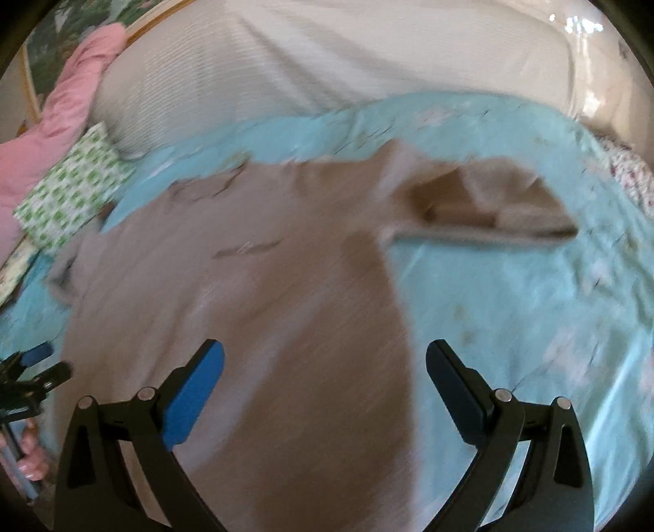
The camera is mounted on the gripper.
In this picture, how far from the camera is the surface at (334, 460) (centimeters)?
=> 11.3 centimeters
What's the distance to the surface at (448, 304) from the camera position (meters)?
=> 0.165 meters
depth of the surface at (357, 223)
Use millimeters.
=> 231 millimeters
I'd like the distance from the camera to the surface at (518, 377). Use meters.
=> 0.117 meters
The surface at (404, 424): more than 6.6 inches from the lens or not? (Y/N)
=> N
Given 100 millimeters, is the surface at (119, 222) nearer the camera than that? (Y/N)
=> N
